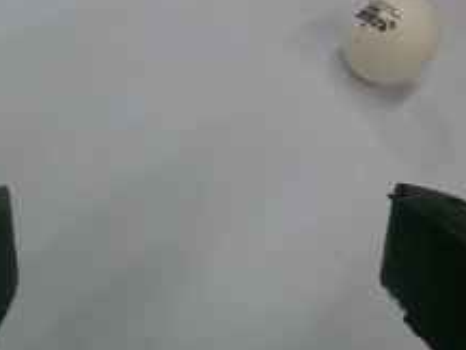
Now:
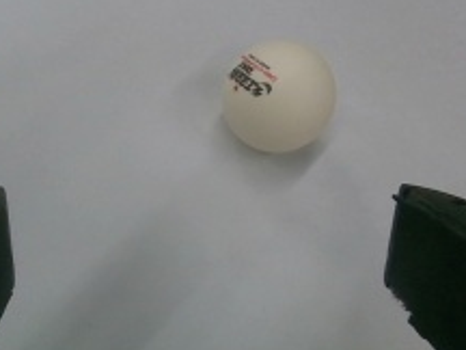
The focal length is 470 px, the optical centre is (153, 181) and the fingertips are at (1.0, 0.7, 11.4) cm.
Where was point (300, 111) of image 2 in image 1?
[410, 50]
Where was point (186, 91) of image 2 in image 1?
[308, 31]
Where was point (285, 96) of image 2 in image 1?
[401, 35]
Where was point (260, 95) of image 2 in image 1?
[384, 30]
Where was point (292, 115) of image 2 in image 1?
[403, 52]
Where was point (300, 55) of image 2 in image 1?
[418, 4]
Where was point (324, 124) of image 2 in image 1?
[427, 62]
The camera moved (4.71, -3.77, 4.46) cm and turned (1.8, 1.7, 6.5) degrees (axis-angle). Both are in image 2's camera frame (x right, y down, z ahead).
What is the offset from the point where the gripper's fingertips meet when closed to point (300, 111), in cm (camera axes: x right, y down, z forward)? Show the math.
Same point in image 1: (410, 50)
Lens distortion: small
Without the rotation = (410, 50) rotated by (-1.8, -1.7, -6.5) degrees = (375, 41)
Parallax in x = 375 - 300 = 75 px
Pixels from centre = 375 - 153 = 222 px
Depth = (focal length * move right - pixels from centre * move ahead) / parallax = (470 * 4.71 - 222 * 4.46) / 75 = (2213.7 - 990.12) / 75 = 1223.58 / 75 = 16.3 cm
Right of the camera = (x - centre x) * depth / focal length = (300 - 153) * 16.3 / 470 = 5.1 cm
Down from the camera = (y - centre y) * depth / focal length = (111 - 181) * 16.3 / 470 = -2.4 cm
Offset = (right, down, depth) - fingertips = (5.1, -2.4, 16.3) - (1.0, 0.7, 11.4) = (4.1, -3.1, 4.9) cm
If I closed now, would that point be between the fingertips? no
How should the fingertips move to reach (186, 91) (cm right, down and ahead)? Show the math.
Same point in image 1: (308, 31)
Lens distortion: small
Without the rotation = (308, 31) rotated by (-1.8, -1.7, -6.5) degrees = (275, 33)
Parallax in x = 275 - 186 = 89 px
Pixels from centre = 275 - 153 = 122 px
Depth = (focal length * move right - pixels from centre * move ahead) / parallax = (470 * 4.71 - 122 * 4.46) / 89 = (2213.7 - 544.12) / 89 = 1669.58 / 89 = 18.8 cm
Right of the camera = (x - centre x) * depth / focal length = (186 - 153) * 18.8 / 470 = 1.3 cm
Down from the camera = (y - centre y) * depth / focal length = (91 - 181) * 18.8 / 470 = -3.6 cm
Offset = (right, down, depth) - fingertips = (1.3, -3.6, 18.8) - (1.0, 0.7, 11.4) = (0.3, -4.3, 7.4) cm
If I closed now, would that point be between the fingertips? no
